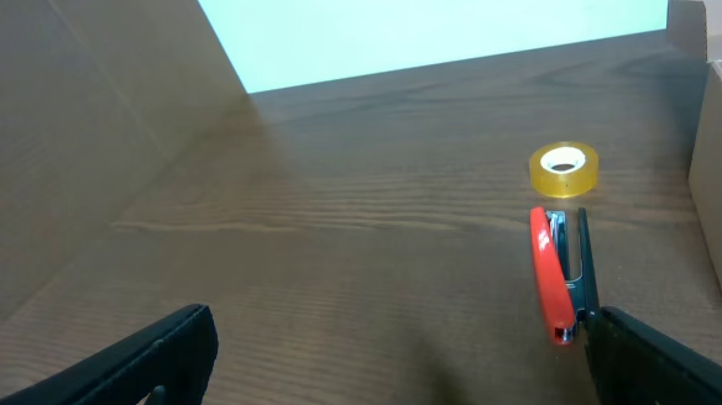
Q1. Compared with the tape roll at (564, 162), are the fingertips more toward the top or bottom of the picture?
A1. The fingertips are closer to the bottom edge than the tape roll at (564, 162).

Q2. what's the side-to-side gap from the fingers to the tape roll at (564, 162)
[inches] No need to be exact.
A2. 6 inches right, approximately.

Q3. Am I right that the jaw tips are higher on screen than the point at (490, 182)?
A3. No.

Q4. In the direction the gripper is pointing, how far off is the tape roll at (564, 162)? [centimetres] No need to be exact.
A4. Still 25 centimetres.

